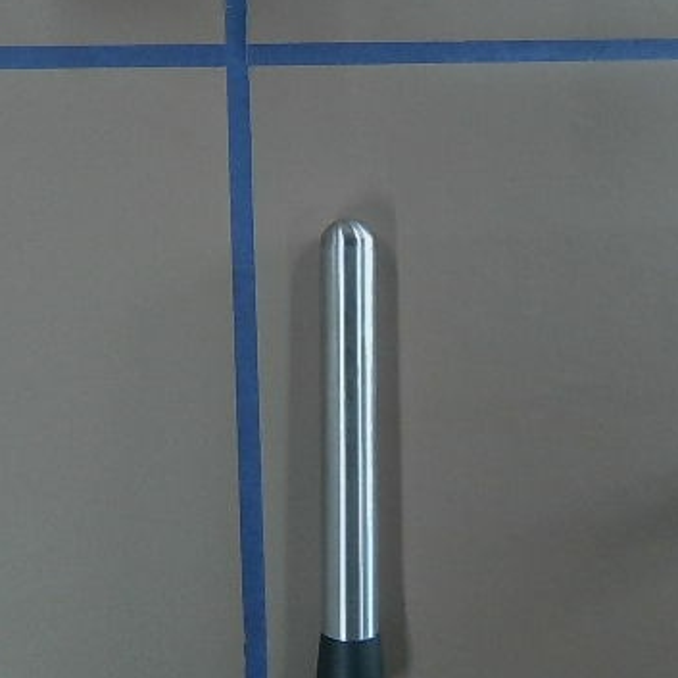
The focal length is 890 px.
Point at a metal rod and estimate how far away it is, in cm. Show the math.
Pixel: (350, 532)
Edge pixels: (350, 221), (350, 640)
Apparent size = 640 - 221 = 419 px
True size ≈ 17.3 cm
Depth = focal length · true size / apparent size = 890 · 17.3 / 419 = 36.7 cm
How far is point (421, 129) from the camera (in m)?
0.395
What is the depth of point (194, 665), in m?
0.381
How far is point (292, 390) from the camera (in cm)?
38.7
